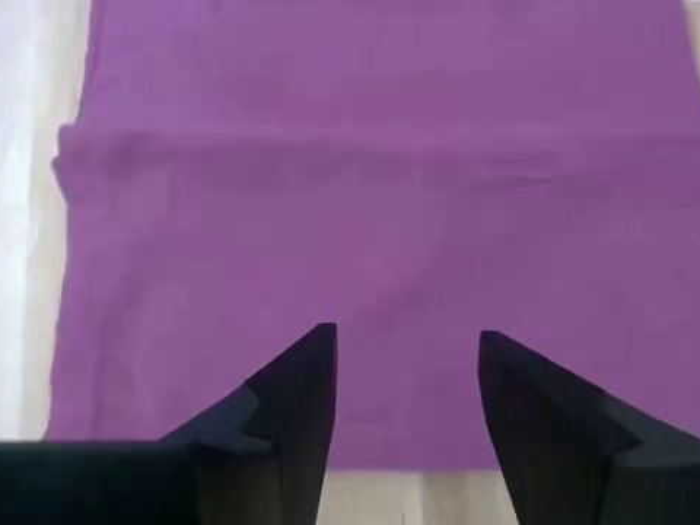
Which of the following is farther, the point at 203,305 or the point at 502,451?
the point at 203,305

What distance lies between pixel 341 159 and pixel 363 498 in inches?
4.28

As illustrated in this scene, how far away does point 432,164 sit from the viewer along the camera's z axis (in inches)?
6.36

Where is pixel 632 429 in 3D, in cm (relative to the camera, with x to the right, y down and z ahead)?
(3.8, 2.2, 6.1)

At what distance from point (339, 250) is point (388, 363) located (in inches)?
1.58

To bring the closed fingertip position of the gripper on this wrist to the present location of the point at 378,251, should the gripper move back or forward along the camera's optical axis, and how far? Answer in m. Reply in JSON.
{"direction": "forward", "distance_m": 0.047}

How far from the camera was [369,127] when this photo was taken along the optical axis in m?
0.17

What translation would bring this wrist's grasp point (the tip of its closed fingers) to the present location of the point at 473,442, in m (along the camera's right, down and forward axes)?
(0.023, 0.036, 0.032)

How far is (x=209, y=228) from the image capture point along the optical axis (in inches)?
6.32

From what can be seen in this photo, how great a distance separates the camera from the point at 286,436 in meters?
0.06

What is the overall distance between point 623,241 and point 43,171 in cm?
20.2

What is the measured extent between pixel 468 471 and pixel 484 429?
1.3 cm

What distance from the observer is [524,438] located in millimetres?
80

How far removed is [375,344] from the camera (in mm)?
149

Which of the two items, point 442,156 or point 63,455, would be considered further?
point 442,156

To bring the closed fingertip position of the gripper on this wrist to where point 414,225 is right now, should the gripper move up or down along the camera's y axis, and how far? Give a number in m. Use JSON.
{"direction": "up", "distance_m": 0.031}

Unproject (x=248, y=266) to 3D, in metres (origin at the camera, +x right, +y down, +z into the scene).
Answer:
(-0.033, 0.001, 0.157)

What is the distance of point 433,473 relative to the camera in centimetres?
13.9

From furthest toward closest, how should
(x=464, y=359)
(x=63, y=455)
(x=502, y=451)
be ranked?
(x=464, y=359), (x=502, y=451), (x=63, y=455)

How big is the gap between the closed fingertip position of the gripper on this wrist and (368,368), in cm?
4.2

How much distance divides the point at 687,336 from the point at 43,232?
0.710 ft

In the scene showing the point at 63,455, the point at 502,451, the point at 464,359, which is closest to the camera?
the point at 63,455

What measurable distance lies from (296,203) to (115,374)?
8.0cm

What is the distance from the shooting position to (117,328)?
155mm

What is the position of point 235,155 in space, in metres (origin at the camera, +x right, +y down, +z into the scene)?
(-0.040, -0.038, 0.166)

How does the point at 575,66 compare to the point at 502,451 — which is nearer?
the point at 502,451

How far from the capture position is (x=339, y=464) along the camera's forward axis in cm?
14.2
